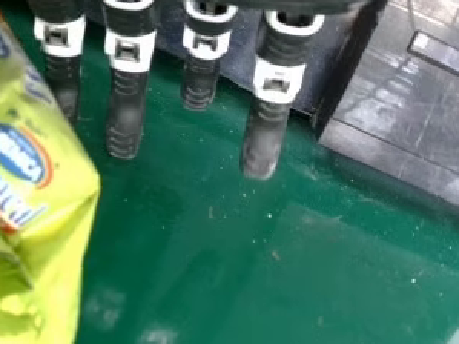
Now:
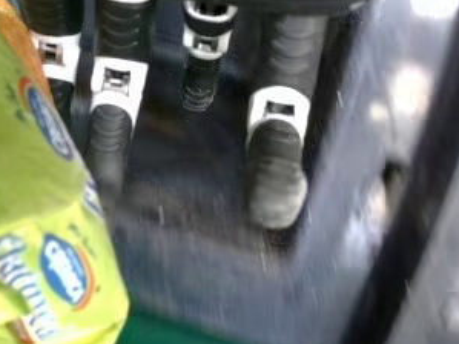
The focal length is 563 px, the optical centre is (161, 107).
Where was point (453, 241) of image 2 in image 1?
out of view
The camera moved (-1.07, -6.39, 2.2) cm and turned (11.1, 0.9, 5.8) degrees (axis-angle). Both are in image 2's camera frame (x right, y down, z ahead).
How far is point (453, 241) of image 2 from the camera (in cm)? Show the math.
In image 1: out of view, so can't triangulate
Estimated depth ≈ 16.2 cm
